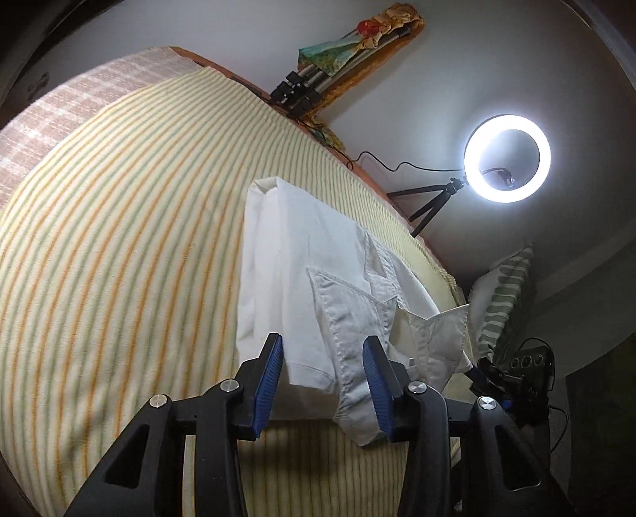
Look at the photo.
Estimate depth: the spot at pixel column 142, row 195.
13.3 cm

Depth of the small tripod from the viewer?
54.8 cm

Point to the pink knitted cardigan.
pink knitted cardigan not found

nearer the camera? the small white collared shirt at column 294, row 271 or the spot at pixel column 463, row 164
the small white collared shirt at column 294, row 271

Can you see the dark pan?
no

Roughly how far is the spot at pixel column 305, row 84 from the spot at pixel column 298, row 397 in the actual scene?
47.8 cm

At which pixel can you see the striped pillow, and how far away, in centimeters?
column 501, row 290, 81.2 cm

